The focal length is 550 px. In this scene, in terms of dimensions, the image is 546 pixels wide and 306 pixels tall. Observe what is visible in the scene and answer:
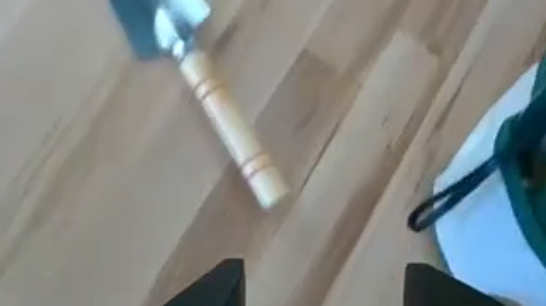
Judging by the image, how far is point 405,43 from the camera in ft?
1.198

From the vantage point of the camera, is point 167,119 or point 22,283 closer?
point 22,283

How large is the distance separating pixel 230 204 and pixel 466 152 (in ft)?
0.455

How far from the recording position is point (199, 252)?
30.2 centimetres

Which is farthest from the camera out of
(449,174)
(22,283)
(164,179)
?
(449,174)

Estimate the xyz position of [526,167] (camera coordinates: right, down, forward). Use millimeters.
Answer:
(115, 7, 248)

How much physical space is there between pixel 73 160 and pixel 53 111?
0.095 ft

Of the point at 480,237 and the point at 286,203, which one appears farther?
the point at 286,203

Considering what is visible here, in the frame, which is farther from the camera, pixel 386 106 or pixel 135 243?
pixel 386 106

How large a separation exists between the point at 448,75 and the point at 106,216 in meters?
0.235

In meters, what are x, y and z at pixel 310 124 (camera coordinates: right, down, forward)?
(0.023, -0.016, 0.336)

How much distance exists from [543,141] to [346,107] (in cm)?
12.7

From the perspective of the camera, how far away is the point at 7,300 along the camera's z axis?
0.273 meters

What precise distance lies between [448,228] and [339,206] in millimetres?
66

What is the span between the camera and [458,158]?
0.326 meters

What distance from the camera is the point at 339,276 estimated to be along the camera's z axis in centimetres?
32.0

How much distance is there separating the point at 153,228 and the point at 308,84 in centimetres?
12.7

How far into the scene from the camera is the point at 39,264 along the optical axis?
0.280 metres

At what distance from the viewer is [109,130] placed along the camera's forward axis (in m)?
0.304

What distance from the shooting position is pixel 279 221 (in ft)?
1.043

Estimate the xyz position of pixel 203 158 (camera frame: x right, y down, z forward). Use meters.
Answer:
(-0.039, 0.004, 0.314)

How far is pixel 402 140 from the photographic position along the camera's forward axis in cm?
35.0

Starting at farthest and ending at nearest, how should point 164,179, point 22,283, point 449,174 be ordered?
point 449,174 → point 164,179 → point 22,283
